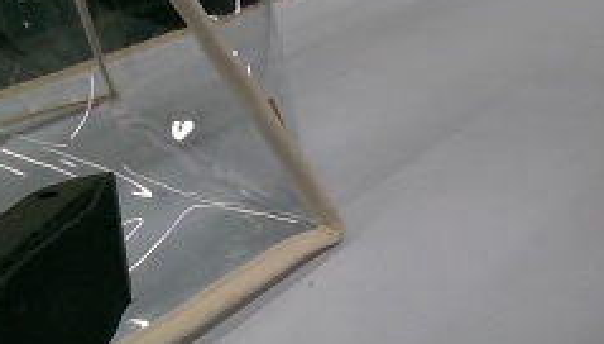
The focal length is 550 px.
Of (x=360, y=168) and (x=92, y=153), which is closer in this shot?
(x=360, y=168)

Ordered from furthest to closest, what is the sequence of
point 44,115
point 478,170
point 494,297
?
point 44,115 → point 478,170 → point 494,297

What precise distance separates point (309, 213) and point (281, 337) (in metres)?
0.055

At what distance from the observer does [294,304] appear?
19.3cm

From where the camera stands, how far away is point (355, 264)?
0.206m

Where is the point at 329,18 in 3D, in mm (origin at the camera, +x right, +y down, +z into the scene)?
(26, -134, 487)

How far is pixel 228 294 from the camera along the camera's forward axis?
0.192 meters

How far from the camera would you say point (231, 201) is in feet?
0.845

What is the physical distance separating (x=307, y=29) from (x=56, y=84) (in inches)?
7.76

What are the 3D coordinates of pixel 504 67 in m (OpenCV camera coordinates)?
(0.132, -0.068, 0.348)

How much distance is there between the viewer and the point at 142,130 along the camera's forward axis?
13.34 inches

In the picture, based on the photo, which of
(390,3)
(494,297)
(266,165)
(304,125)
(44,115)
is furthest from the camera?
(390,3)

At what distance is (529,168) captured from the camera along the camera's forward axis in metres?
0.244

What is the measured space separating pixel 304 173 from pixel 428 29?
0.860 feet

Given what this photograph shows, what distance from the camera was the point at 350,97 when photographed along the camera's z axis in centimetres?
34.0

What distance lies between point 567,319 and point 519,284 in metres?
0.021

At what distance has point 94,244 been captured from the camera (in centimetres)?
8.5

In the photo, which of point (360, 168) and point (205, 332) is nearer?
point (205, 332)

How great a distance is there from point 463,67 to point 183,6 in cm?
21.7

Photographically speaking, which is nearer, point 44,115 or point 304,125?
point 304,125

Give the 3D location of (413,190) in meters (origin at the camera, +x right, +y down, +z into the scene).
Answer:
(0.050, 0.009, 0.242)

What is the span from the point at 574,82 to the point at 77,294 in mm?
313

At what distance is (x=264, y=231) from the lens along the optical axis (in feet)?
0.763
